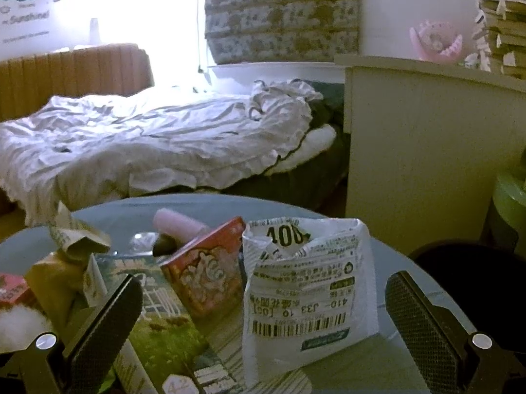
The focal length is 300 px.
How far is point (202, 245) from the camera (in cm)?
22.5
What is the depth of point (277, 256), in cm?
15.4
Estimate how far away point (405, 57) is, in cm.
146.9
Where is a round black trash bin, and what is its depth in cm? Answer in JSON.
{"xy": [499, 305], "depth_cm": 35.5}
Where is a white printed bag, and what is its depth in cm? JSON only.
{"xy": [310, 294], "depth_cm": 15.9}
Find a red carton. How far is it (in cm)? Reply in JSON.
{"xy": [202, 272], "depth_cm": 21.6}
